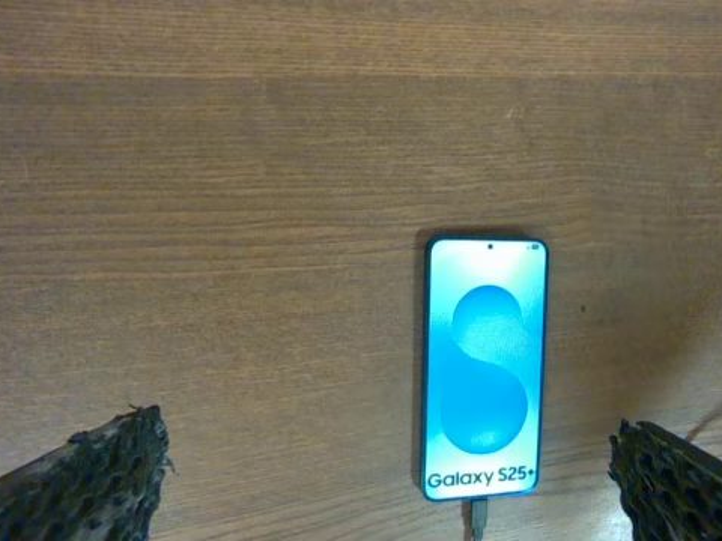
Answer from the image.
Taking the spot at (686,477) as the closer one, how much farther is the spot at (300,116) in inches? 7.9
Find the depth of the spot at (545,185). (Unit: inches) 11.6
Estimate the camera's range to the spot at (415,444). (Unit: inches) 11.6
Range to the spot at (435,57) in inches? 11.1
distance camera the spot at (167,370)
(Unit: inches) 10.7
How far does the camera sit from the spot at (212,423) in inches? 10.9
